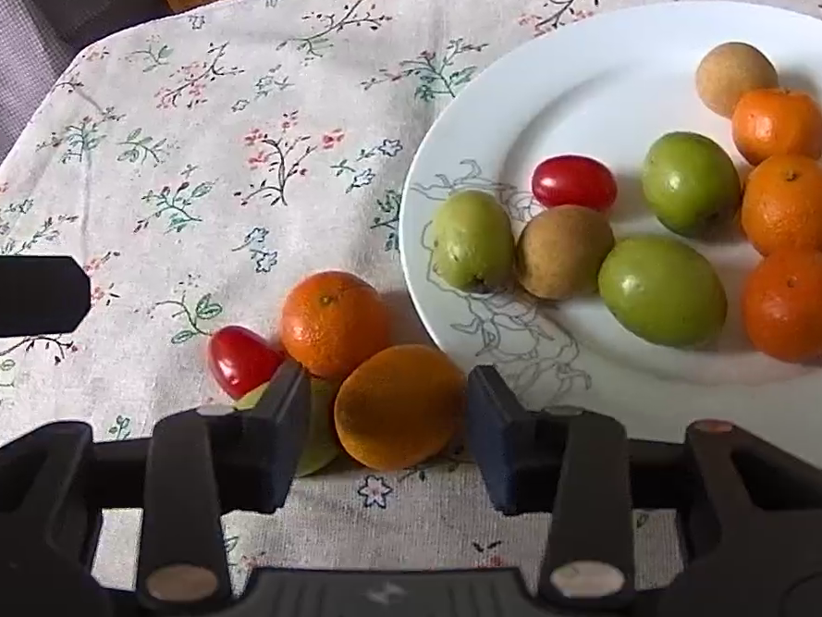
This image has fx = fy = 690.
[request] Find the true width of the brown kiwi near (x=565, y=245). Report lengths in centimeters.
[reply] 2.6 centimeters, roughly.
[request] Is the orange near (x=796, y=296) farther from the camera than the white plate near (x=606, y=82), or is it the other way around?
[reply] I'd go with the white plate.
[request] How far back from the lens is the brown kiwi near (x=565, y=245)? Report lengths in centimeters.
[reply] About 18.1 centimeters.
